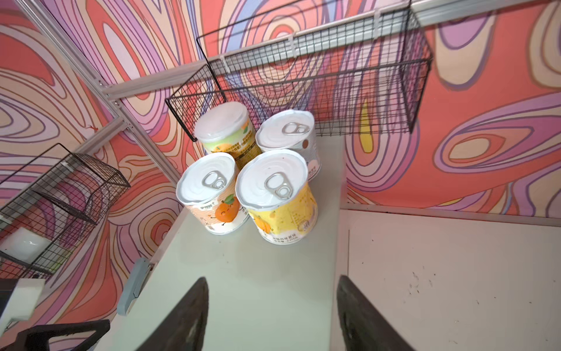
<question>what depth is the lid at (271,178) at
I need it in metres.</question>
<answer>0.196</answer>
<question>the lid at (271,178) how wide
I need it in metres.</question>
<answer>0.074</answer>
